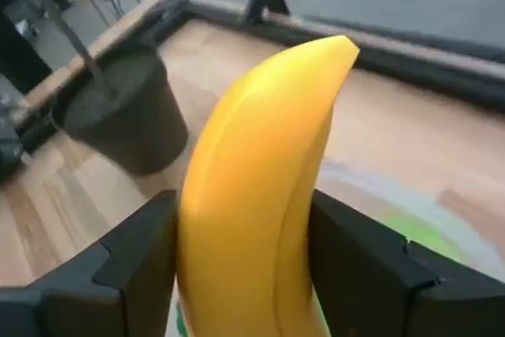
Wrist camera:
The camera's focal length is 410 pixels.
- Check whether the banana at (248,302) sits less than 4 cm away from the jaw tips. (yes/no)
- yes
